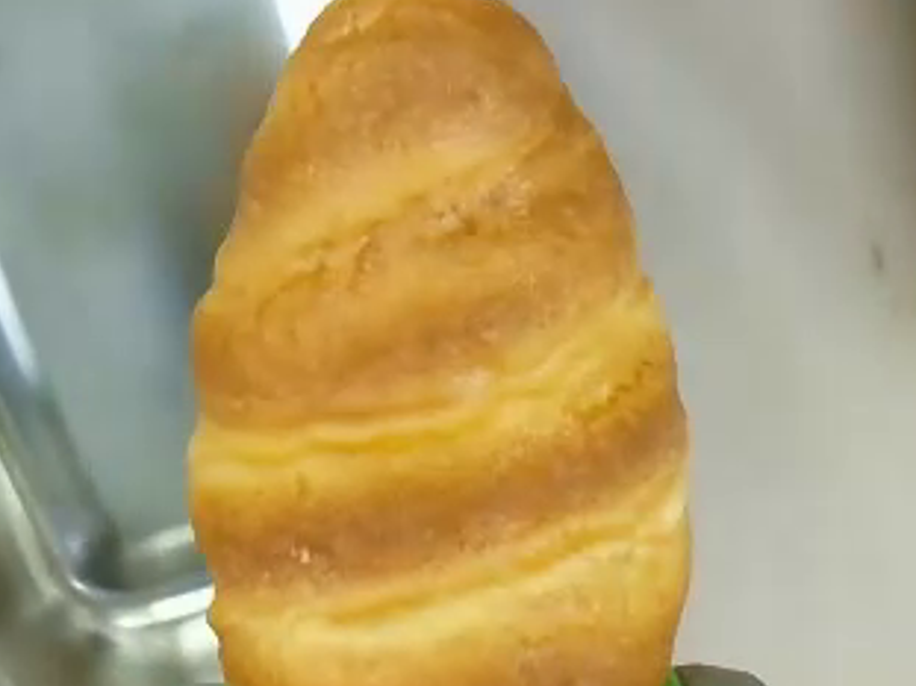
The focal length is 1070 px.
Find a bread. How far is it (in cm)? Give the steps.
Pixel: (440, 448)
Edges: (189, 478), (684, 467)
Apparent size = sqrt((684 - 189)^2 + (478 - 467)^2) = 495 px
Physical size: about 5.1 cm
Distance from the camera = focal length * physical size / apparent size = 1070 * 5.1 / 495 = 11.0 cm
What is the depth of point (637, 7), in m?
0.213
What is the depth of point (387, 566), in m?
0.101
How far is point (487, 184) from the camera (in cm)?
10.2
